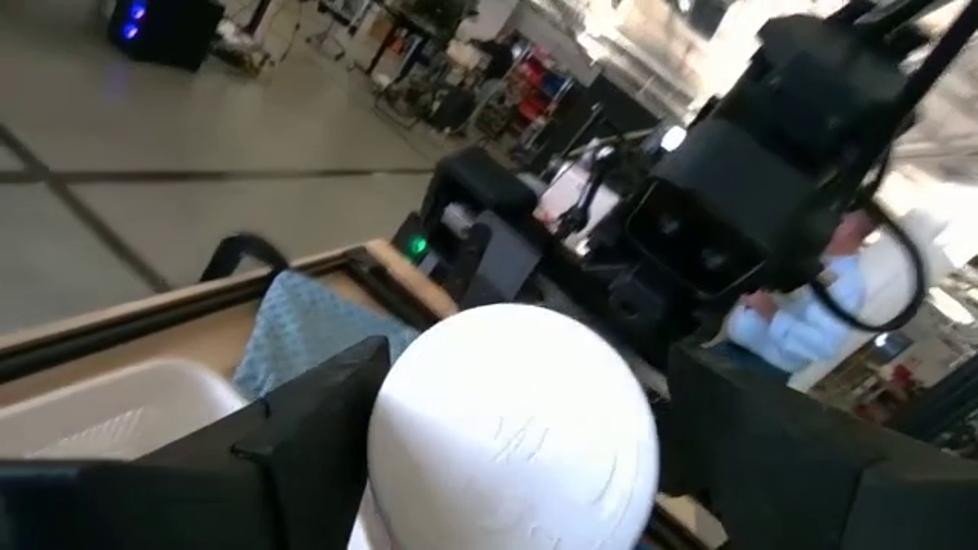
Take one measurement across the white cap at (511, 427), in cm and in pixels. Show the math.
True size ≈ 4.8 cm
Edge pixels: (370, 427), (654, 427)
Size in the image = 654 - 370 = 284 px
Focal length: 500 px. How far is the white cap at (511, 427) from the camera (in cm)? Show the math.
Distance = focal length · true size / size in the image = 500 · 4.8 / 284 = 8.5 cm
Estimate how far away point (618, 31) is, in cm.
468.6
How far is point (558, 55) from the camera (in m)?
4.822
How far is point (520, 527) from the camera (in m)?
0.077
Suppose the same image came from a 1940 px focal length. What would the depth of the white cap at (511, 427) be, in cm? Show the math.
Distance = focal length · true size / size in the image = 1940 · 4.8 / 284 = 32.8 cm
